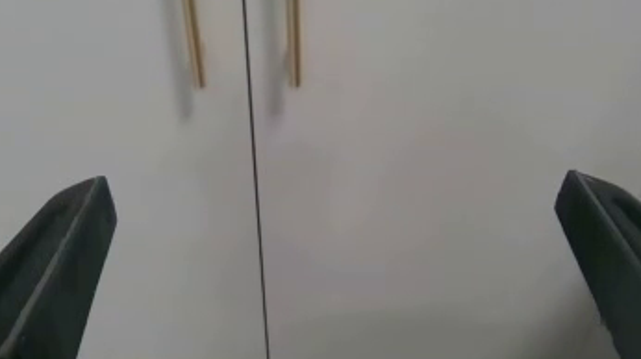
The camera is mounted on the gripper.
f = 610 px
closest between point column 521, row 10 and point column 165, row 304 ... point column 521, row 10
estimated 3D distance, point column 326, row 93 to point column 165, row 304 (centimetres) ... 33
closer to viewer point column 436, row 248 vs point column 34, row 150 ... point column 34, row 150
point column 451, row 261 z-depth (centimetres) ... 69
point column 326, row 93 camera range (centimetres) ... 55
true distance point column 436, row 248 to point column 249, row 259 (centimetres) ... 21
